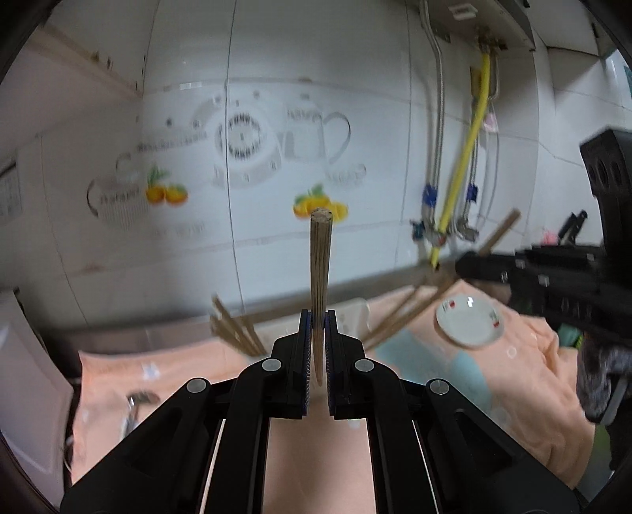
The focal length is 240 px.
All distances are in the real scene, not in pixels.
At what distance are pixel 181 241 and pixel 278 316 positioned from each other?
0.205 metres

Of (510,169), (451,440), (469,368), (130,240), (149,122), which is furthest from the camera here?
(510,169)

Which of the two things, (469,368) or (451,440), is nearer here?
(451,440)

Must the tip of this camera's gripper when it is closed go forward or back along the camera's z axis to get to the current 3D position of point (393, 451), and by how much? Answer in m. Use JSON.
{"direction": "back", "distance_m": 0.087}

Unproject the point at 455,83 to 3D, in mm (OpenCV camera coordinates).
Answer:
(315, -396, 389)

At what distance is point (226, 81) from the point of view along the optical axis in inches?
10.01

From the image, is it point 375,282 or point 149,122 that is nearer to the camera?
point 149,122

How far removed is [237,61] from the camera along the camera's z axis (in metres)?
0.245

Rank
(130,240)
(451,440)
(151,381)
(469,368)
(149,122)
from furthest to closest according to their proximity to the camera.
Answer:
(469,368) > (151,381) > (130,240) > (149,122) > (451,440)

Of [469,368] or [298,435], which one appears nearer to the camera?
[298,435]

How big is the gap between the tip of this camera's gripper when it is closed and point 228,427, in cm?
8.6

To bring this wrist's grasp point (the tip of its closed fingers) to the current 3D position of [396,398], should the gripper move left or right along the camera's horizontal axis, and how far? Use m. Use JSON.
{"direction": "right", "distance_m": 0.024}

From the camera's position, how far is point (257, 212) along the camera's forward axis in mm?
356

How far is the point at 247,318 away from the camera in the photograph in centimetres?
38.9

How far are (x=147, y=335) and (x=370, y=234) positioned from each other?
1.482ft

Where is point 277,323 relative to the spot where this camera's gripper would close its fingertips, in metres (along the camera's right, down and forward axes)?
(-0.057, 0.060, 0.200)

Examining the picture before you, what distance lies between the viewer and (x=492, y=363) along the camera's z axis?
381 mm

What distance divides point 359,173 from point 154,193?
328mm

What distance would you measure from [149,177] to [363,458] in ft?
1.632

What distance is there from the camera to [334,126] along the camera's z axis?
1.132ft

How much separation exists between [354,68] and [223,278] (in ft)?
1.344

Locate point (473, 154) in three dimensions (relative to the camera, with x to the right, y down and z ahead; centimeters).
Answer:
(35.7, -23.1, 44.1)

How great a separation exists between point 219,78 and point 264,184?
177 millimetres

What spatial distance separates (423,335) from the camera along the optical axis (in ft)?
1.601

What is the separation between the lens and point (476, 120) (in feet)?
1.157

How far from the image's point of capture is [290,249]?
0.404 metres

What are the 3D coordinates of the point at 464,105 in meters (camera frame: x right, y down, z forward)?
(0.349, -0.359, 0.422)
